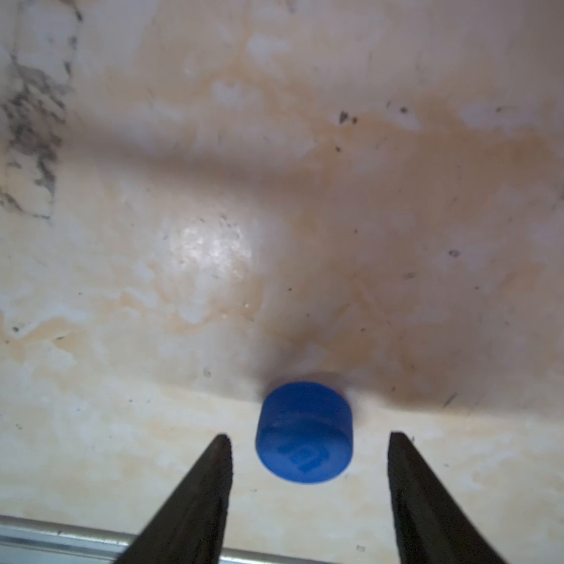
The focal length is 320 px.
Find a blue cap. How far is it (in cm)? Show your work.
Position in the image: (305, 441)
Edge pixels: (257, 432), (352, 432)
Span in the image = 352 - 257 = 95 px
True span ≈ 3.0 cm
Distance = focal length · true span / span in the image = 320 · 3.0 / 95 = 10.1 cm
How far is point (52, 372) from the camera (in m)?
0.111
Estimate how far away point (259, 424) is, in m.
0.103
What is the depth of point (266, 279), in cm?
9.0
